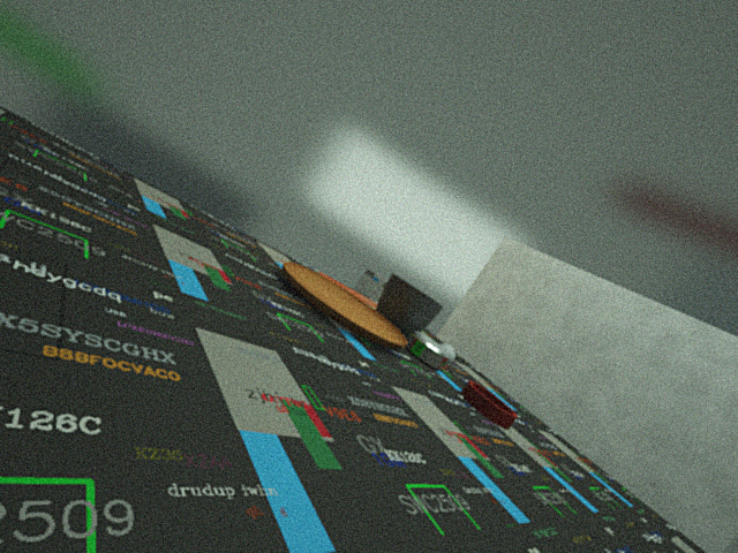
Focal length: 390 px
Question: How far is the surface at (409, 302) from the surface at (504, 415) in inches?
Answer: 10.2 in

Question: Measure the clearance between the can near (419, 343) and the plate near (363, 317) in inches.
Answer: 0.8 in

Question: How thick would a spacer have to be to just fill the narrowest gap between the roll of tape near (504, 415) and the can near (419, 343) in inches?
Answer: 2.2 in

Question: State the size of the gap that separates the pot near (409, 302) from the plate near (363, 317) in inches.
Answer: 0.7 in

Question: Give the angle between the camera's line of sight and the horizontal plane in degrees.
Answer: 4°

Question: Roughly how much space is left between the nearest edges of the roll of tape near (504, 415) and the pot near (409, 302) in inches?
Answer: 5.9 in

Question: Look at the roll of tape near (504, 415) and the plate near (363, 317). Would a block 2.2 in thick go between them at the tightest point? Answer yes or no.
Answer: Yes

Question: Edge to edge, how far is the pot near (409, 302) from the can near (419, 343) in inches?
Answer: 0.6 in

